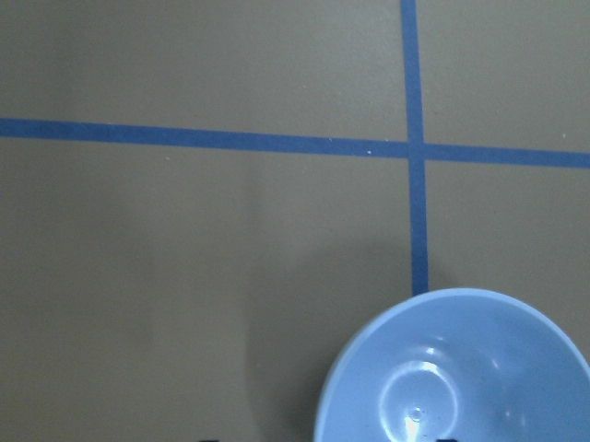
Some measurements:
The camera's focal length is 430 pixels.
1. Of the point at (215, 250) and the point at (520, 46), is the latter farther from the camera? Yes or no?
yes
2. Give me the range from the camera to the point at (524, 409).
Roughly 21.2 centimeters.
3. need distance the point at (332, 110) to the point at (409, 255)
Around 9.4 centimeters.
4. What depth does the camera see the point at (409, 255) at?
24.4 centimeters, roughly.
